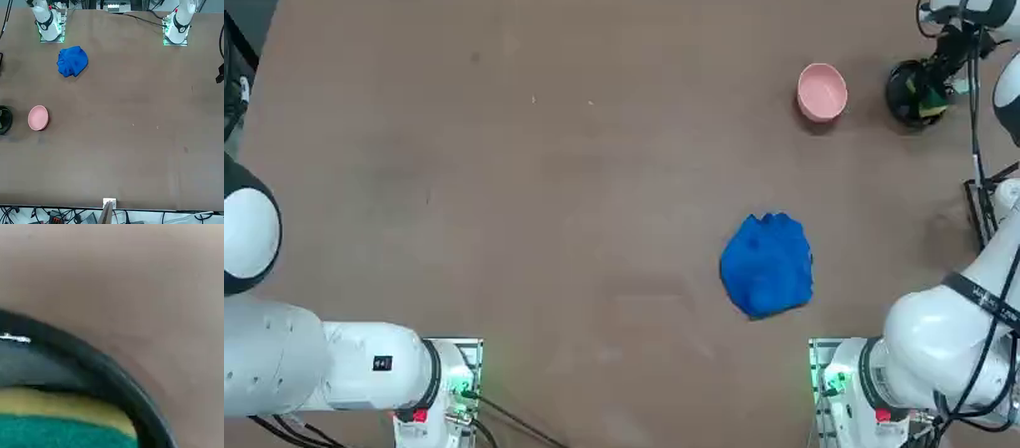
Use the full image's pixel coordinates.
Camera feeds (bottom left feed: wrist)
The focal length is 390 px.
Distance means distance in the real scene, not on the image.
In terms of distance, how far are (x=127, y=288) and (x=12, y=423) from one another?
0.212 feet

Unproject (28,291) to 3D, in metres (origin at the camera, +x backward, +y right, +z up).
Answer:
(-0.145, -0.031, 0.016)

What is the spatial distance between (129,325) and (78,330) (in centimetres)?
1.9

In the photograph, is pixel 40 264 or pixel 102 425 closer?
pixel 102 425

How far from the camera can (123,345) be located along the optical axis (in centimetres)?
15.4

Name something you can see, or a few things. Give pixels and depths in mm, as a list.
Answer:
- sponge [37, 442]: 118 mm

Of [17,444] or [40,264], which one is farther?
[40,264]

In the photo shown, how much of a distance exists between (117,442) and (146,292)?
0.057 m

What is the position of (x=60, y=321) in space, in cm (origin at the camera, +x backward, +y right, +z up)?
(-14.9, -2.0, 0.5)

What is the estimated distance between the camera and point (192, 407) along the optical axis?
164mm

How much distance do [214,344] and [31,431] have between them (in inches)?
3.12

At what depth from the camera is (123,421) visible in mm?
133

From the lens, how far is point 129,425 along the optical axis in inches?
5.21

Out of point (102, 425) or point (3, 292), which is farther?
point (3, 292)

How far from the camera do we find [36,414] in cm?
12.1

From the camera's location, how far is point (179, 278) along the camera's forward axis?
149 millimetres

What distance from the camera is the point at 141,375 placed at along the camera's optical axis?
0.518ft

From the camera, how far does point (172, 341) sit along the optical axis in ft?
0.509
